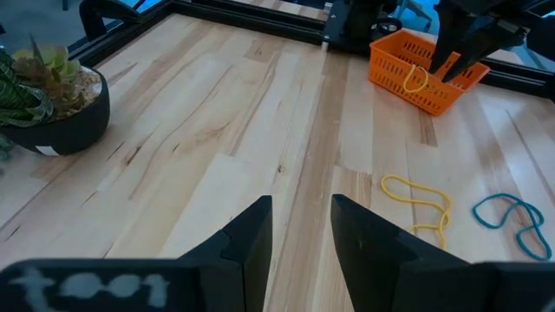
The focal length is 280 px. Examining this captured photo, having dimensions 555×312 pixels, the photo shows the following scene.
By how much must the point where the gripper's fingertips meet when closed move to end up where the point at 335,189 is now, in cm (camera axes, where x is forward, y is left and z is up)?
(19.1, -4.9, -1.3)

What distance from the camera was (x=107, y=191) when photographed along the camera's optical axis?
26.5 centimetres

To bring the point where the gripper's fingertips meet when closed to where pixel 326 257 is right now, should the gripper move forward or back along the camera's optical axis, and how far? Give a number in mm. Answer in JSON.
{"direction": "forward", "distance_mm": 137}

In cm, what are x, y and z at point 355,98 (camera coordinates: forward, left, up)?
(42.5, -11.6, 9.2)

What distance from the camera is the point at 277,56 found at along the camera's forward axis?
48.3 centimetres

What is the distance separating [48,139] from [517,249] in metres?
0.459

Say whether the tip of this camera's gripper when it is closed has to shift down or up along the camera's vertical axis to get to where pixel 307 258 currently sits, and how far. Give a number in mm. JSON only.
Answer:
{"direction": "down", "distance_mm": 68}

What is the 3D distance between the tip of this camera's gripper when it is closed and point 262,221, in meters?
0.032

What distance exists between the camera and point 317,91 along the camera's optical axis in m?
0.424

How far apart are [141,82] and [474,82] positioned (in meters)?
0.461

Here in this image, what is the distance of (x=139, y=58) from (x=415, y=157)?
42.2cm

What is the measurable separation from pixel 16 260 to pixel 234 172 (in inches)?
7.42

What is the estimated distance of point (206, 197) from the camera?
0.276 m

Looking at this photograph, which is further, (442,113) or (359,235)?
(442,113)

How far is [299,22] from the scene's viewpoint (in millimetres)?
558

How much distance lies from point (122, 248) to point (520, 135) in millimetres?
529

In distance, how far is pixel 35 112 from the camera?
22.5 cm

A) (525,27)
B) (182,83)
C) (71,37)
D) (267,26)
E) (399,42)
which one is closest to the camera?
(525,27)

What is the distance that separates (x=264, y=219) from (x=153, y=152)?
261 mm

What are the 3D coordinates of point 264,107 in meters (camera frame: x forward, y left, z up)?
(0.382, 0.021, 0.069)

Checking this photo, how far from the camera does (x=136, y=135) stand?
0.320m

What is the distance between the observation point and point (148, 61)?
0.426m

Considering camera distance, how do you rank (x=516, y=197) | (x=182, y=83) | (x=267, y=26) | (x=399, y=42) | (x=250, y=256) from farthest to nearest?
(x=267, y=26), (x=399, y=42), (x=182, y=83), (x=516, y=197), (x=250, y=256)

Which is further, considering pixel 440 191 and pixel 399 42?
pixel 399 42

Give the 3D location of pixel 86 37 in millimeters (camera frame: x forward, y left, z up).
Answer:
(474, 329, 207)

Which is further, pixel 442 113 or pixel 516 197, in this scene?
pixel 442 113

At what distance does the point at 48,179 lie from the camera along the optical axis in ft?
0.876
